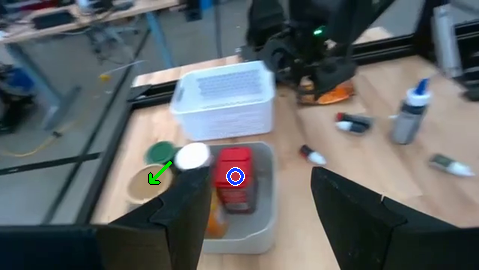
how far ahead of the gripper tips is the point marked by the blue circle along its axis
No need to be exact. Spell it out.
eighteen centimetres
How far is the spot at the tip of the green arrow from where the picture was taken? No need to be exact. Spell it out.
thirty centimetres
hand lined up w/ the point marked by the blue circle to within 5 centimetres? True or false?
false
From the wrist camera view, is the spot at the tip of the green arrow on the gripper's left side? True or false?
true
